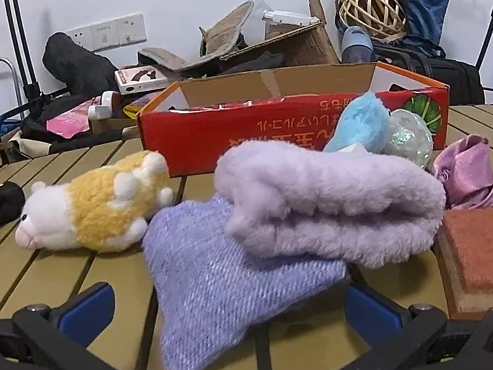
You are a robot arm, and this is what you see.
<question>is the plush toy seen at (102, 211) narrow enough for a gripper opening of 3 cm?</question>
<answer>No.</answer>
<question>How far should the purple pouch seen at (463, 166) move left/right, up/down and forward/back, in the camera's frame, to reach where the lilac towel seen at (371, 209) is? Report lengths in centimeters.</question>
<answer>left 8.9, then down 2.4, then back 5.6</answer>
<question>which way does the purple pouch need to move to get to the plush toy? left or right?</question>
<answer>left</answer>
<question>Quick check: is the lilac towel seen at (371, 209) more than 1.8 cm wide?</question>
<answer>Yes.</answer>
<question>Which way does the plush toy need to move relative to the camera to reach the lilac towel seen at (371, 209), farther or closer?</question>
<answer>closer</answer>
